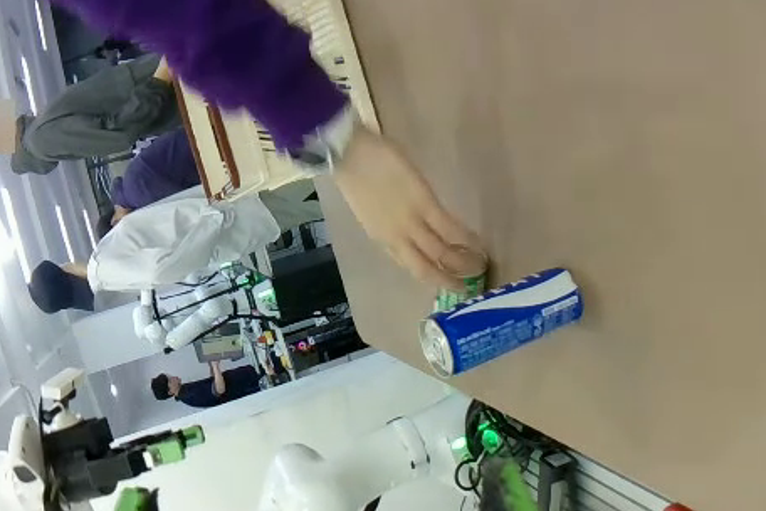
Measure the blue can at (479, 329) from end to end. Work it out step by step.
True size ≈ 14.0 cm
Opposite edges: (423, 353), (577, 289)
Size in the image = √((577 − 423)² + (353 − 289)²) = 167 px
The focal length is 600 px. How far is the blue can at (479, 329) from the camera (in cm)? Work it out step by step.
Distance = focal length × true size / size in the image = 600 × 14.0 / 167 = 50.3 cm
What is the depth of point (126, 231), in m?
1.920
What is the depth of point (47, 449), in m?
0.611
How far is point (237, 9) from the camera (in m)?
0.407
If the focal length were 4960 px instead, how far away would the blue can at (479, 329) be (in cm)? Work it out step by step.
Distance = focal length × true size / size in the image = 4960 × 14.0 / 167 = 415.8 cm
